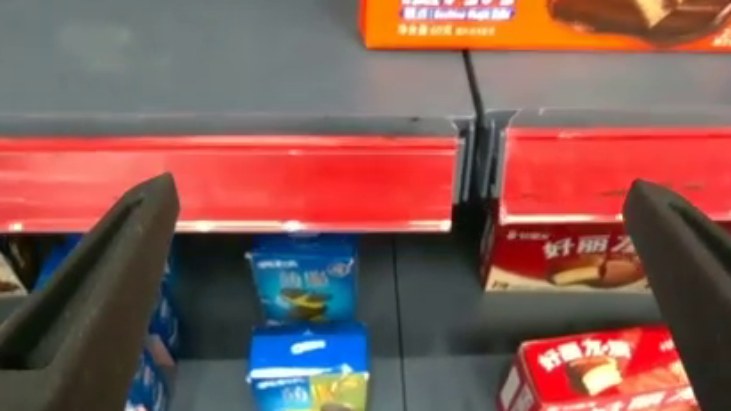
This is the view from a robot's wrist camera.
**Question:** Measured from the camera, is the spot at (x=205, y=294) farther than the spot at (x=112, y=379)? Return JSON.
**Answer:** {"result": true}

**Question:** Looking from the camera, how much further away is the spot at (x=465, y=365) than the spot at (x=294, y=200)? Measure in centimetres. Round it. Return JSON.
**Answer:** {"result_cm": 37}

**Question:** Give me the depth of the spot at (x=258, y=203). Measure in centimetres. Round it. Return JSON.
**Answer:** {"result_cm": 25}

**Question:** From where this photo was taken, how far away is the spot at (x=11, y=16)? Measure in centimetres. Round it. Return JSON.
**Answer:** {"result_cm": 29}

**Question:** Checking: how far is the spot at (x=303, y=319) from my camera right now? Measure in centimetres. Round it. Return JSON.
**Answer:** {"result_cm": 62}

